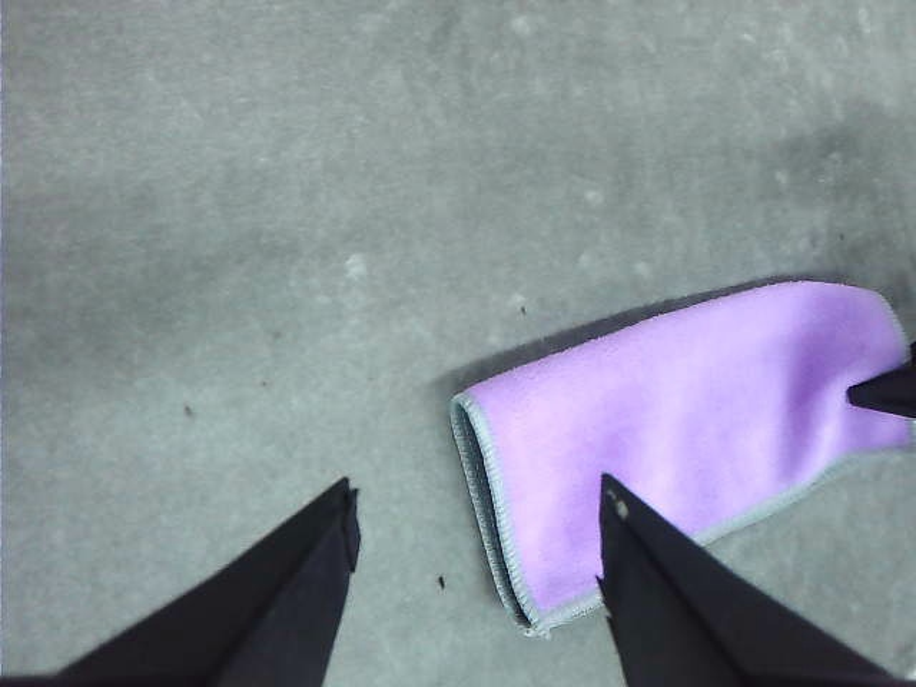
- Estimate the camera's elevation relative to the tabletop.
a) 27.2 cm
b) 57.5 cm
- a)
